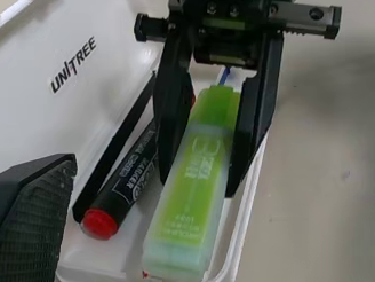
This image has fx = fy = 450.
1 cm wide hole, the highlighter at x=193, y=187 pass or not
Yes or no?
No
From where this photo was taken, how far away is the highlighter at x=193, y=187? Answer in centimeters. No need to be exact. Digits only.
18
Say the depth of the red marker at x=119, y=187. Answer in centimeters. No need to be exact. Digits only.
23
